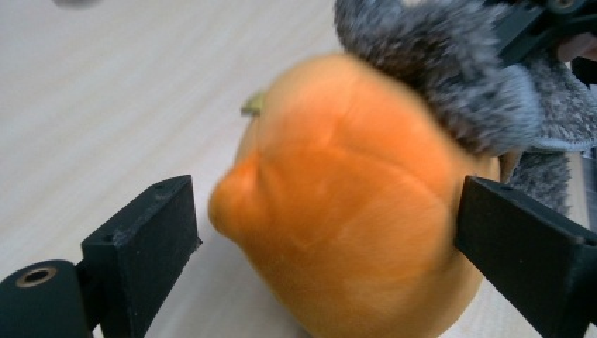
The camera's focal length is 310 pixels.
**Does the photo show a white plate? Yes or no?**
No.

